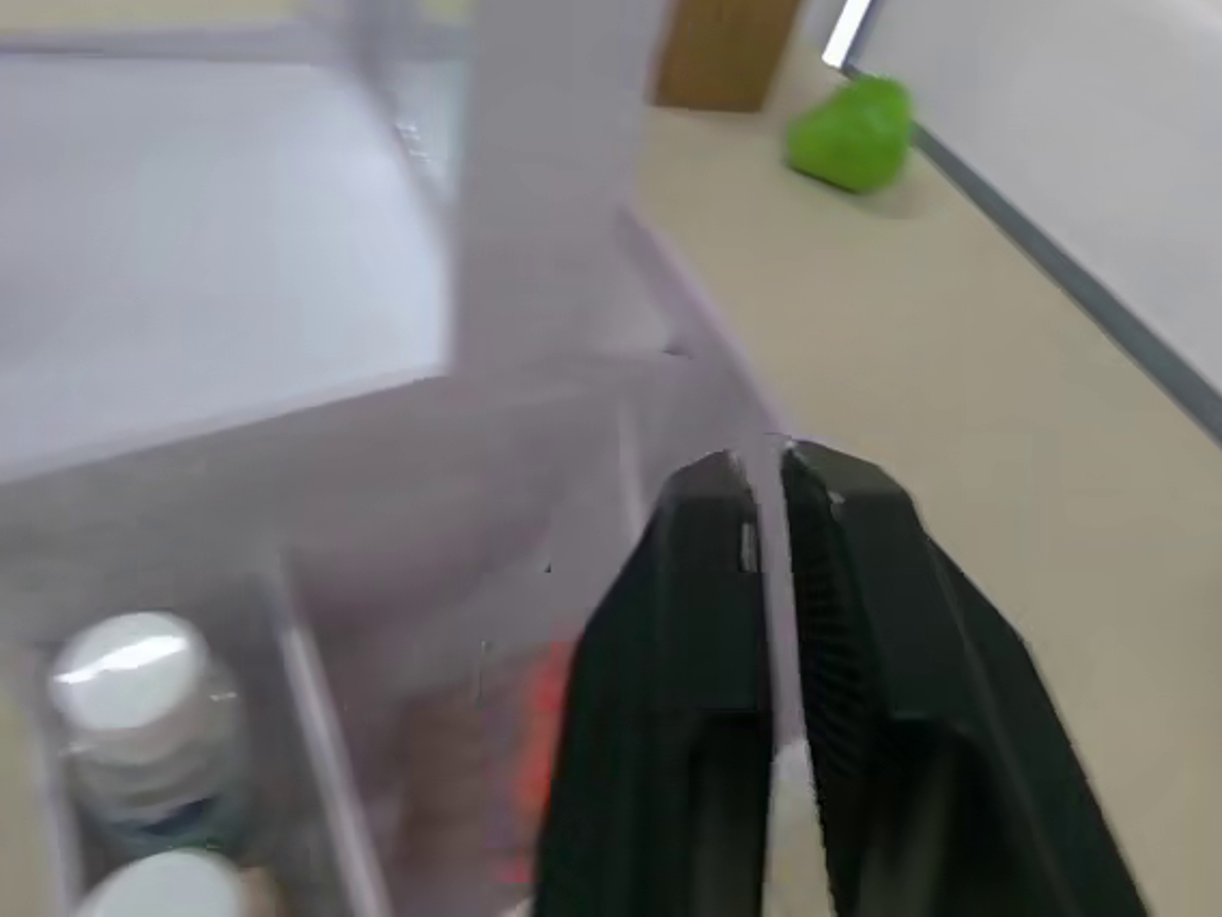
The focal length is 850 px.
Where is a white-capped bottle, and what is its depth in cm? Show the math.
Pixel: (151, 711)
Endpoints: (70, 752), (242, 725)
Size in the image = √((242 - 70)² + (752 - 725)²) = 174 px
Actual size ≈ 3.3 cm
Depth = focal length · actual size / size in the image = 850 · 3.3 / 174 = 16.1 cm
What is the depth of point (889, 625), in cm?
6.4
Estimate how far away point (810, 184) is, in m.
0.593
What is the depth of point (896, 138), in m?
0.609
